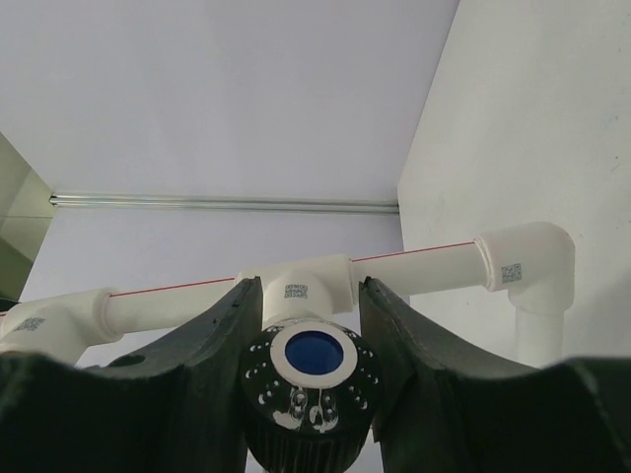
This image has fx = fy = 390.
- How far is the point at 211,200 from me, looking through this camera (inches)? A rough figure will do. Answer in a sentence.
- From the lens, the point at 211,200 is about 41 inches away.
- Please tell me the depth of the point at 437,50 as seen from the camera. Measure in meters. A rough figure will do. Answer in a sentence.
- Seen from the camera, the point at 437,50 lies at a depth of 0.68 meters.
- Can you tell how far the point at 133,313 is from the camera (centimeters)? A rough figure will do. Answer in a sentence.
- From where the picture was taken, the point at 133,313 is about 31 centimeters away.
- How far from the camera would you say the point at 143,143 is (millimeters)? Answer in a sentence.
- The point at 143,143 sits 880 millimeters from the camera.
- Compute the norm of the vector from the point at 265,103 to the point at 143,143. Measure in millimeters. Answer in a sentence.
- The estimated distance from the point at 143,143 to the point at 265,103 is 315 millimeters.
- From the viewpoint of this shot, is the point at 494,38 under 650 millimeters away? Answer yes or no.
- Yes.
